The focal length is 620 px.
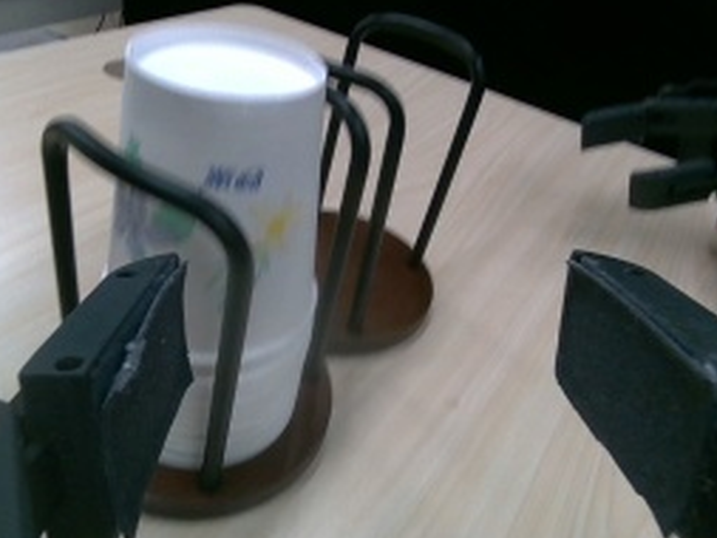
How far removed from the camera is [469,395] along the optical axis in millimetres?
285

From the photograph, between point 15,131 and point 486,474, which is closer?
point 486,474

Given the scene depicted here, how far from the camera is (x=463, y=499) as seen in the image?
0.788ft

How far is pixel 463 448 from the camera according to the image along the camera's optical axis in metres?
0.26

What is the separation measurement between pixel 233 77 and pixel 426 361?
0.18 meters

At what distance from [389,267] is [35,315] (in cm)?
17.4

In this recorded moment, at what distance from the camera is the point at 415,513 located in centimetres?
23.1

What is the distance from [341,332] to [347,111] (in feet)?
0.39

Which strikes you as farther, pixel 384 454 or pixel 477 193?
pixel 477 193

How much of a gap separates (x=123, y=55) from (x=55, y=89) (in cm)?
9.4

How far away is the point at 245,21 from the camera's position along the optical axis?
0.64 meters

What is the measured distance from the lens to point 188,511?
0.692 ft

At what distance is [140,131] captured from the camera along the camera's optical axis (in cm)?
14.8

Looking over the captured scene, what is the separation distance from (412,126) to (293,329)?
0.35 m

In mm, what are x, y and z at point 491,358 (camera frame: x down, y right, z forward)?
(44, 64, 307)

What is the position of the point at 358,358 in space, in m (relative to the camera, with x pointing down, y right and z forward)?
(0.041, -0.001, 0.288)

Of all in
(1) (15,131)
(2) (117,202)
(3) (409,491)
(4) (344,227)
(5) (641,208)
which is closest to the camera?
(2) (117,202)

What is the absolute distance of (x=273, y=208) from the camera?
16.3cm

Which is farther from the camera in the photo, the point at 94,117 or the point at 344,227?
the point at 94,117

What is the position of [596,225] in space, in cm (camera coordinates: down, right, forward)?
(-3.1, 16.3, 43.6)

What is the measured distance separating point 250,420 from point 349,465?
0.05 meters

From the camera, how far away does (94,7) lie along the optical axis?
5.257ft

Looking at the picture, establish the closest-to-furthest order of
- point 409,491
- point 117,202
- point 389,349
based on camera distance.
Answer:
point 117,202 → point 409,491 → point 389,349
